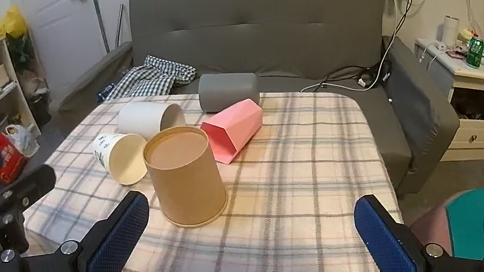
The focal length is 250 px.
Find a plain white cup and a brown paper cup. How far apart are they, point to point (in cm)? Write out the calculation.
Plain white cup: pixel (146, 119), depth ~ 35.7 cm
Brown paper cup: pixel (180, 162), depth ~ 24.1 cm
Gap across the image ~ 9.9 cm
Depth gap = 35.7 - 24.1 = 11.6 cm
Distance = sqrt(gap across the image**2 + depth gap**2) = sqrt(9.9**2 + 11.6**2) = 15.3 cm
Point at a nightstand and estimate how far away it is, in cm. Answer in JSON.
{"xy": [464, 85], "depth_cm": 69.9}
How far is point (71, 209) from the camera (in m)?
0.281
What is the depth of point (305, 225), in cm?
25.9
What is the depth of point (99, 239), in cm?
6.8
